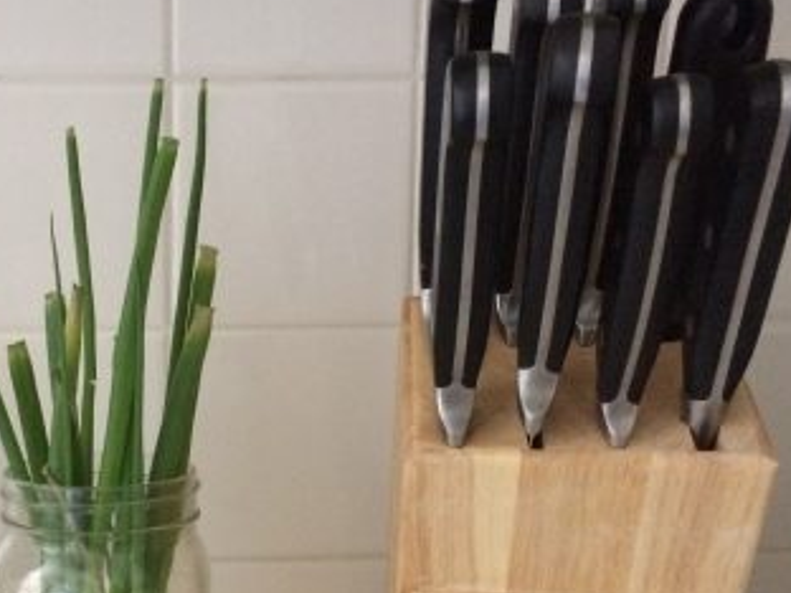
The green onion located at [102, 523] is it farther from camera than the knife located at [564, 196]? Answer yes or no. yes
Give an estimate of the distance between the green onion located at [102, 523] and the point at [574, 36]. 9.2 inches
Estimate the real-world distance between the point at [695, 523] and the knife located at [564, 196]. 4.8 inches
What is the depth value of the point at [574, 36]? 21.5 inches
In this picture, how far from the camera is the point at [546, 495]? 23.9 inches
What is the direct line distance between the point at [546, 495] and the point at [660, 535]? 1.6 inches
